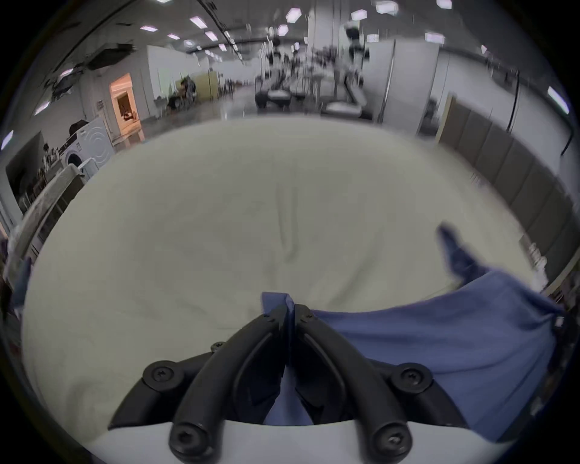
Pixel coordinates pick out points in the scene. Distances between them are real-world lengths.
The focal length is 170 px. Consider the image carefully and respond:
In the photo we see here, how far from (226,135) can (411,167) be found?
578 millimetres

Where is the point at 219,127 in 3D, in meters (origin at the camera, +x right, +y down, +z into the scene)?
(-0.285, -0.421, 0.568)

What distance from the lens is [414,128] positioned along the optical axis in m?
1.81

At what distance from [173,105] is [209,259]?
23.408 feet

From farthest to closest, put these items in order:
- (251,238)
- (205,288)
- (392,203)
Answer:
1. (392,203)
2. (251,238)
3. (205,288)

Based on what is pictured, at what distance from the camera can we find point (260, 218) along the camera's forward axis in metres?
0.23

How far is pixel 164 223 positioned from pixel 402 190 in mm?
441

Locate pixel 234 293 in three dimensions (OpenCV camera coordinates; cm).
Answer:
(-5.6, 6.1, 16.2)

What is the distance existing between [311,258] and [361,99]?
2642 millimetres

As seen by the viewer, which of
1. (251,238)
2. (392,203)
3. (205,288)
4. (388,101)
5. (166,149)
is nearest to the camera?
(205,288)

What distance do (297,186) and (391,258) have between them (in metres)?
0.18

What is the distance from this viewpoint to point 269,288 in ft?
0.55

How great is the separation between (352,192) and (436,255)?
176mm

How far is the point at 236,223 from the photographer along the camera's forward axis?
0.737ft

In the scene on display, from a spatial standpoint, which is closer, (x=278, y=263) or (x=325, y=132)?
(x=278, y=263)

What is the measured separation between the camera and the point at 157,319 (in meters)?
0.13

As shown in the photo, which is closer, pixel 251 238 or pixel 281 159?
pixel 251 238

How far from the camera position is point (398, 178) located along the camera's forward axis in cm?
32.7

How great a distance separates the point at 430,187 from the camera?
322mm

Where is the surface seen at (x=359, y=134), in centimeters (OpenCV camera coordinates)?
(25.6, -36.2, 53.1)

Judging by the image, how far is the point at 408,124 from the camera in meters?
1.90

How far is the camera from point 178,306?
0.482 ft
